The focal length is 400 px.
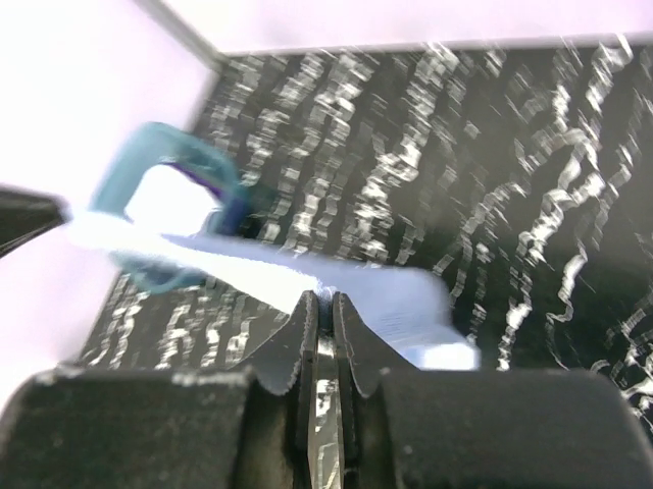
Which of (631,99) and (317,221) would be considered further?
(317,221)

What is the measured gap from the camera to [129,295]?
0.768m

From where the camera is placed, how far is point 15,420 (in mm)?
31

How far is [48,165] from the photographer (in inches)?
27.80

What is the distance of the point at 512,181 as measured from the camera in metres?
0.469

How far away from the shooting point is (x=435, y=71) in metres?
0.576

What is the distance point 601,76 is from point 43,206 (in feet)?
1.843

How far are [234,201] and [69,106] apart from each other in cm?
36.5

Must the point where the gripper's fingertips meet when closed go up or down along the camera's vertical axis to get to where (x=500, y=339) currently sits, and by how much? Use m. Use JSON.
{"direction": "down", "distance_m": 0.077}

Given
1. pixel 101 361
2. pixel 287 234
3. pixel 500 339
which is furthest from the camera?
pixel 101 361

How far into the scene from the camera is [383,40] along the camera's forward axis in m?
0.626

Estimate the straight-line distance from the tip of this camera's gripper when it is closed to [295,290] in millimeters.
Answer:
20

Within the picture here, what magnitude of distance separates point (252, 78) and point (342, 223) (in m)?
0.413

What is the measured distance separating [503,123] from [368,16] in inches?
10.34

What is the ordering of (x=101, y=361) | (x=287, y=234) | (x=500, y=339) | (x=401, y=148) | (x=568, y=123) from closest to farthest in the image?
(x=500, y=339) → (x=568, y=123) → (x=401, y=148) → (x=287, y=234) → (x=101, y=361)

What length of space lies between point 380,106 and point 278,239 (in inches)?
10.13

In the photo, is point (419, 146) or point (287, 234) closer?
point (419, 146)

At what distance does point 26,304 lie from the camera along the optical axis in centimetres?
73.9

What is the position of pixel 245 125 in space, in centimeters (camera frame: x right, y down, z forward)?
(-16.2, -23.4, 75.7)

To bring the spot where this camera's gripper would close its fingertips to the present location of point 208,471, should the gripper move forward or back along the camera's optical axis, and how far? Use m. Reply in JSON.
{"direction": "back", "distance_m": 0.115}

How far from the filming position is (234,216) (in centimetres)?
64.9

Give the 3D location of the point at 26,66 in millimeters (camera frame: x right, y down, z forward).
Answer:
(-496, -297, 643)

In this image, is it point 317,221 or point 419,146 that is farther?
point 317,221

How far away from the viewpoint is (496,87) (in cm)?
51.9

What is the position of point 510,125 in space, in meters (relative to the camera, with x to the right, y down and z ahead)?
(0.224, -0.153, 0.493)

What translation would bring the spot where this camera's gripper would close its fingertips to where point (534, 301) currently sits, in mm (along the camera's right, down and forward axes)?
(216, 36, 268)

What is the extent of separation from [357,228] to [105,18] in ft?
1.986
